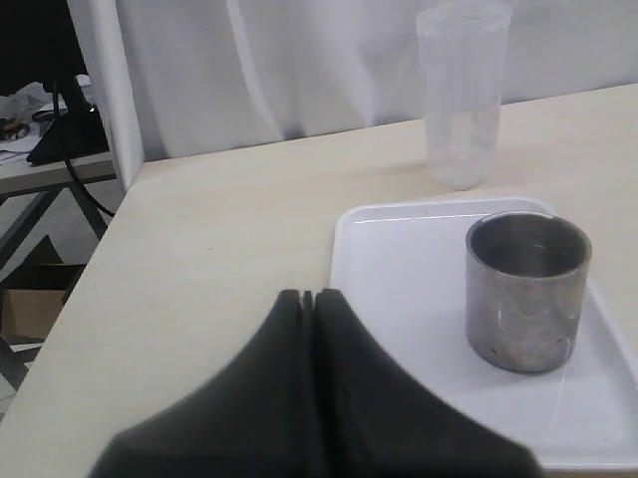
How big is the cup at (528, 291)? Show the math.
Actual span ≈ 10.0 cm
Opposite edges: (528, 212), (528, 371)
Apparent span = 371 - 212 = 159 px
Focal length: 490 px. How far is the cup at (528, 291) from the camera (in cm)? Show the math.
Distance = focal length · actual span / apparent span = 490 · 10.0 / 159 = 30.8 cm
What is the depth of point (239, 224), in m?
0.52
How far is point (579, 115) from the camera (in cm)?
61.4
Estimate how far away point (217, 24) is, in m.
0.59
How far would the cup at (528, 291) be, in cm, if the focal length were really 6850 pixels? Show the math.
Distance = focal length · actual span / apparent span = 6850 · 10.0 / 159 = 430.8 cm
